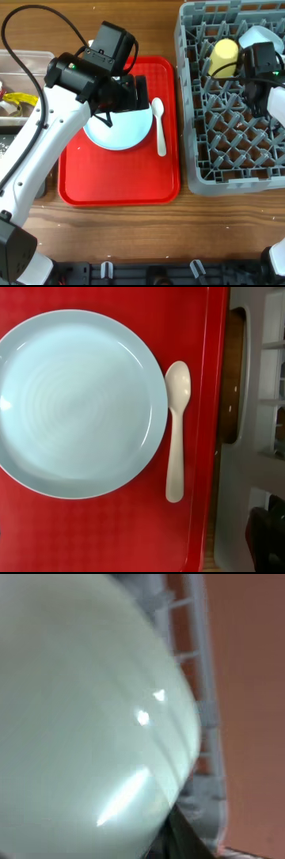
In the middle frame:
Give the horizontal offset in the image from the fingertips to the grey dishwasher rack located at (241, 453).
right: 12.7 cm
How far must the end effector move forward until its tips are level with the grey dishwasher rack located at (241, 453)?
approx. 16.7 cm
Which direction, left or right, aligns the end effector with the red serving tray located at (69, 524)?
left
Would the jaws have to travel up or down in the wrist-cam image to be aimed directly at the red serving tray located at (69, 524)?
down
Is the pale blue plate located at (72, 402) right of the gripper or left of it?
left
To center the gripper on the white spoon located at (176, 429), go left or right?
right
How far forward of the tool tip is the red serving tray located at (69, 524), along the tool axis?
approx. 14.0 cm
